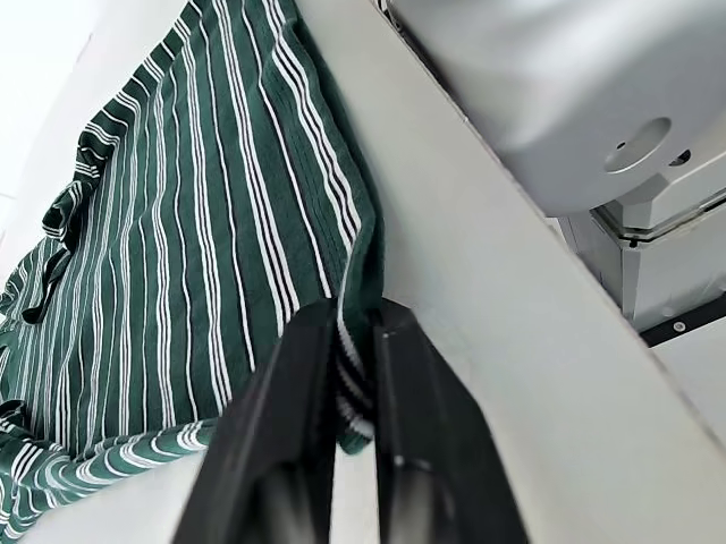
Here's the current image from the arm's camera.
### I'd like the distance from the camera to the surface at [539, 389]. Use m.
0.083 m

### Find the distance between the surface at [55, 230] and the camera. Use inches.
13.6 in

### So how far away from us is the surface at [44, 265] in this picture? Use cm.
35.4 cm

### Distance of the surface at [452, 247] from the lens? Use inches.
4.2 in

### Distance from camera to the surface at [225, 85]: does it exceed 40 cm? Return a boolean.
false

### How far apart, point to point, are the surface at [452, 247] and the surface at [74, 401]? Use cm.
27.9 cm

